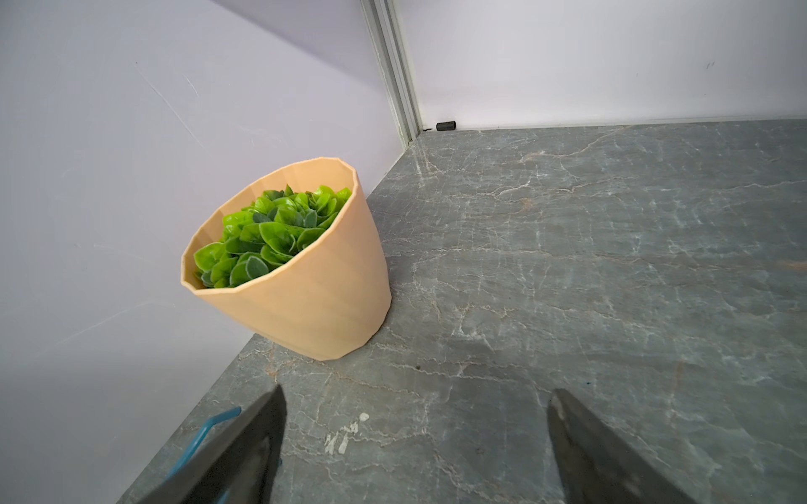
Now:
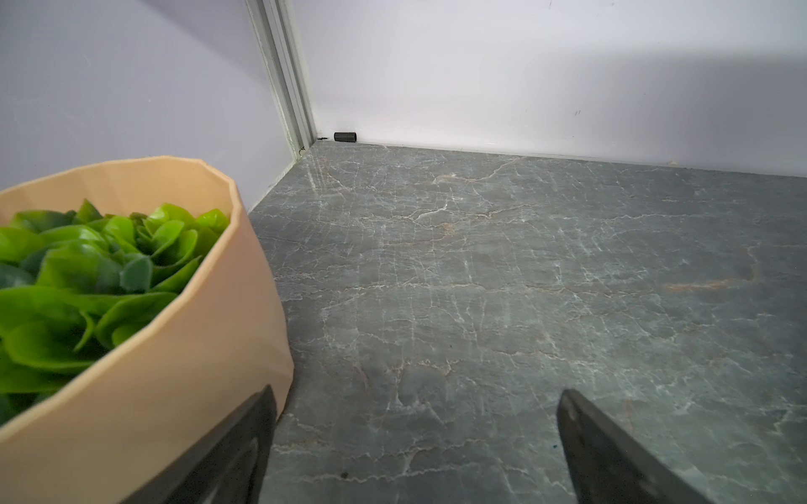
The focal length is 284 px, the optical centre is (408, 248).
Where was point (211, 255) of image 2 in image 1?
[342, 210]
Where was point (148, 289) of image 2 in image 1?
[315, 226]
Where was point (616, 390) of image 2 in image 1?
[670, 352]
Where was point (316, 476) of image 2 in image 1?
[400, 365]
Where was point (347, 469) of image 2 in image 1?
[420, 364]
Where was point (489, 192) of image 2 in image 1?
[577, 166]
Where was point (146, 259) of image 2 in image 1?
[314, 212]
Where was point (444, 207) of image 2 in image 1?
[526, 183]
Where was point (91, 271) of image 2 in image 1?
[293, 218]
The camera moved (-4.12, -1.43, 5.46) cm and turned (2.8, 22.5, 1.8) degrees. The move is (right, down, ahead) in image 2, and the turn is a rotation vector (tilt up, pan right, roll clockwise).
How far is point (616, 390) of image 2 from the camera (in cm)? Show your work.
Match in image 1: (670, 352)
Lens distortion: small, but non-square pixels can throw off triangulation
Estimated depth ≈ 17.9 cm
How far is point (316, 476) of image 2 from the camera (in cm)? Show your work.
Match in image 1: (400, 365)
Lens distortion: small, but non-square pixels can throw off triangulation
Estimated depth ≈ 15.5 cm
